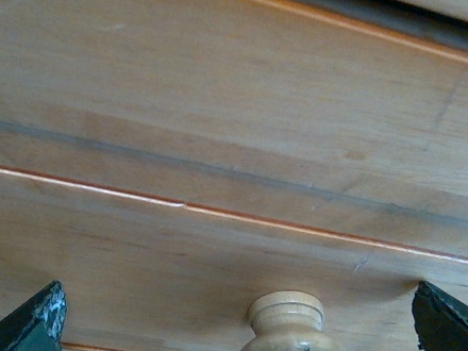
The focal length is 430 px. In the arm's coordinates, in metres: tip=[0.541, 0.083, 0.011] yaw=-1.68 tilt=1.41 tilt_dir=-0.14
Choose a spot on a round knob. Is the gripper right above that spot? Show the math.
Round knob: at (290, 348)
Going straight down, the gripper lands at: (230, 290)
Offset right in the image ≈ 0.012 m
Offset up in the image ≈ -0.014 m
Image right, in the arm's axes = (cos(yaw), sin(yaw)) = (cos(-1.68), sin(-1.68)) = (-0.109, -0.994)
Image up, in the arm's axes = (-sin(yaw), cos(yaw)) = (0.994, -0.109)
Move = offset right × image right + offset up × image up = 0.012 × (-0.109, -0.994) + (-0.014) × (0.994, -0.109) = (-0.015, -0.010) m
New position = tip + move = (0.541, 0.083) + (-0.015, -0.010) = (0.526, 0.073) m
Distance to move = √((-0.015)² + (-0.010)²) = 0.018 m
Lined up (within 0.02 m)? 0.018 < 0.02, so yes
